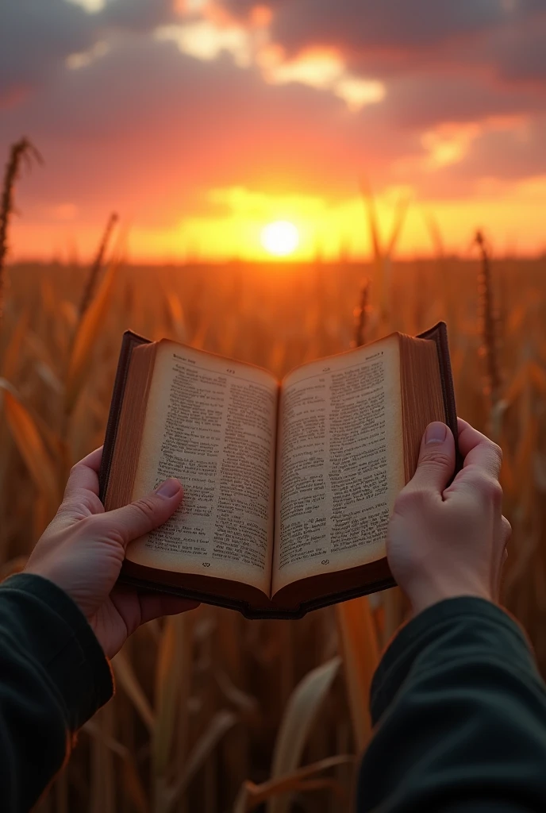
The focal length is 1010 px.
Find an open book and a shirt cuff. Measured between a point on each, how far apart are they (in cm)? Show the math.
Open book: at (271, 467), depth ≈ 70.3 cm
Shirt cuff: at (428, 635), depth ≈ 49.8 cm
Difference across the image ≈ 10.5 cm
Depth difference = 70.3 - 49.8 = 20.5 cm
Total distance = sqrt(difference across the image^2 + depth difference^2) = sqrt(10.5^2 + 20.5^2) = 23.0 cm
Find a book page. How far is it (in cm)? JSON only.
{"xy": [338, 461], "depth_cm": 66.1}
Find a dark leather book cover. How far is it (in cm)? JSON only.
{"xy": [231, 603], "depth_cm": 63.9}
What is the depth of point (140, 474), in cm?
65.7
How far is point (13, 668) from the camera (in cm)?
53.0
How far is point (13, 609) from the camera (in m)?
0.552
